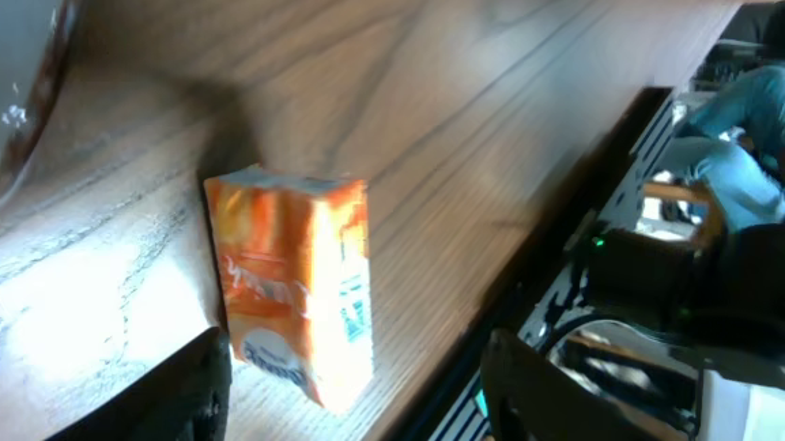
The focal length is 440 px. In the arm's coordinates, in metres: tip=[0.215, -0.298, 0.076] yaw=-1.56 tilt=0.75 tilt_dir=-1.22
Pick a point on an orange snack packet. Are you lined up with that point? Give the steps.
Orange snack packet: at (287, 221)
Spot straight below the gripper: (193, 248)
Gap right in the picture ≈ 0.011 m
Gap up in the picture ≈ 0.019 m
Picture right, in the arm's axes = (cos(yaw), sin(yaw)) = (cos(-1.56), sin(-1.56)) = (0.011, -1.000)
Picture up, in the arm's axes = (-sin(yaw), cos(yaw)) = (1.000, 0.011)
Move = gap right × picture right + gap up × picture up = 0.011 × (0.011, -1.000) + 0.019 × (1.000, 0.011) = (0.019, -0.011) m
New position = tip + move = (0.215, -0.298) + (0.019, -0.011) = (0.234, -0.309) m
Distance to move = √(0.019² + (-0.011)²) = 0.022 m
Lined up (within 0.02 m)? 0.022 ≥ 0.02, so no
